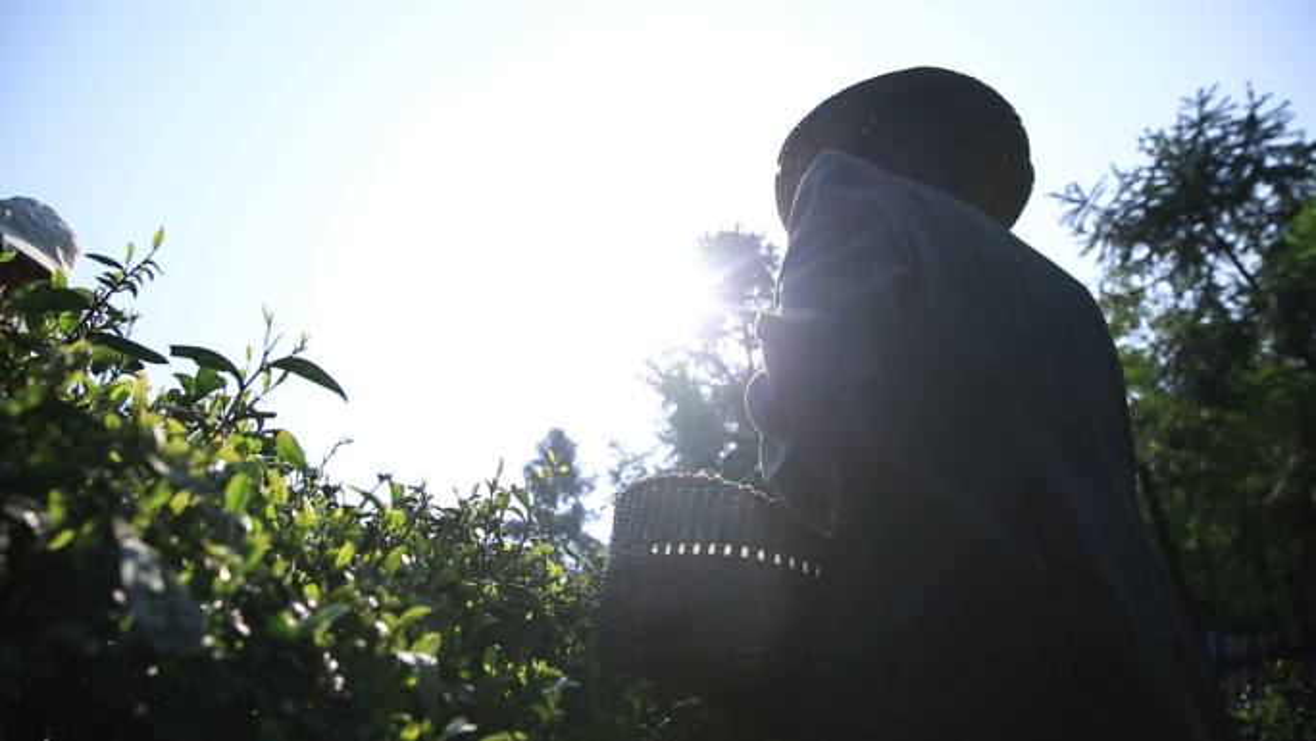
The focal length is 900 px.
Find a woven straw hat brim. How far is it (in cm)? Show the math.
Location: (922, 93)
Edge pixels: (795, 127), (1026, 133)
Apparent size = sqrt((1026 - 795)^2 + (133 - 127)^2) = 231 px
Actual size: about 35.8 cm
Depth = focal length * actual size / apparent size = 900 * 35.8 / 231 = 139.5 cm
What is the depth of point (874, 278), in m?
1.054
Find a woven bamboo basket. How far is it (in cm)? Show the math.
Location: (708, 587)
Edge pixels: (618, 499), (797, 674)
Apparent size = sqrt((797 - 618)^2 + (674 - 499)^2) = 250 px
Actual size: about 27.9 cm
Depth = focal length * actual size / apparent size = 900 * 27.9 / 250 = 100.4 cm
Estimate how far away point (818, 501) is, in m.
1.020
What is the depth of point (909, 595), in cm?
93.7
